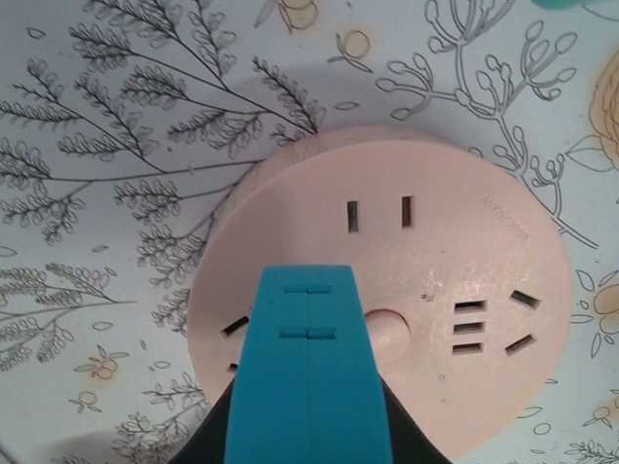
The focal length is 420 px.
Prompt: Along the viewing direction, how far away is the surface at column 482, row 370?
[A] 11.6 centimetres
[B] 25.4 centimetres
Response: A

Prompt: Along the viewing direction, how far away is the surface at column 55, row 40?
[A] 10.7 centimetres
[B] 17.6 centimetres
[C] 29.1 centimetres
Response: A

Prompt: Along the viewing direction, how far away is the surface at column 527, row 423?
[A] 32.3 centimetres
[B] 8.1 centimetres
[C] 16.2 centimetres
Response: C

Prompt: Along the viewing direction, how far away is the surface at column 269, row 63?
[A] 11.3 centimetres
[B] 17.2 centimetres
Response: A

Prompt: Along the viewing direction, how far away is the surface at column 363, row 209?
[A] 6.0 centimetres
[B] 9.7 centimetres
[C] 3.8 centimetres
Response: B

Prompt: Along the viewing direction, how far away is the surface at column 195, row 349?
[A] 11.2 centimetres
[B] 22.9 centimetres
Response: A

